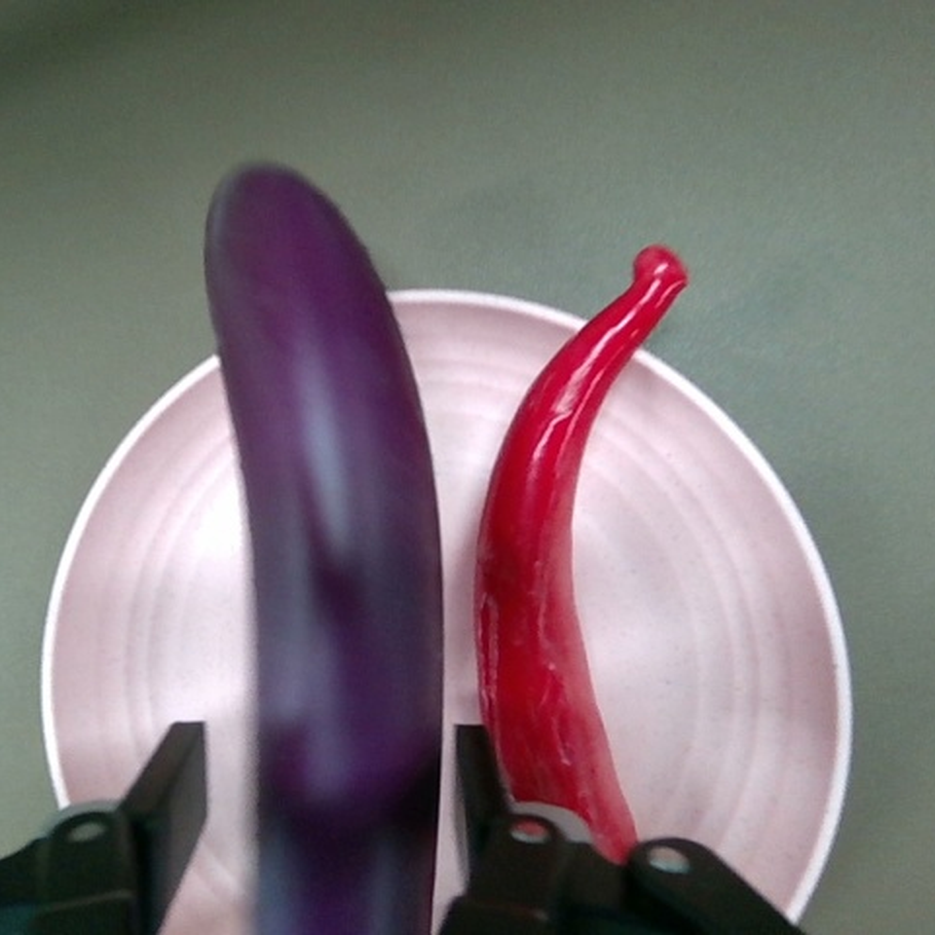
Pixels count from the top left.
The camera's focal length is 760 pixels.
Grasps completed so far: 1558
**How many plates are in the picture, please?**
One plate

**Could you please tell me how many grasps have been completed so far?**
1558 grasps

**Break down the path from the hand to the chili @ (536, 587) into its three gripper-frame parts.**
right by 51 millimeters; up by 31 millimeters; forward by 32 millimeters

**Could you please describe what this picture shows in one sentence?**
A purple eggplant and a red chili pepper lie on a pale pink plate on a grey-green surface, with the dark jaws of a gripper at the bottom edge.

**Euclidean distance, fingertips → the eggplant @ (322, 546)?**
52 millimeters

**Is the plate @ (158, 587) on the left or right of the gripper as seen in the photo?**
left

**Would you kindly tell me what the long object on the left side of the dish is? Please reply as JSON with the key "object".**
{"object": "eggplant"}

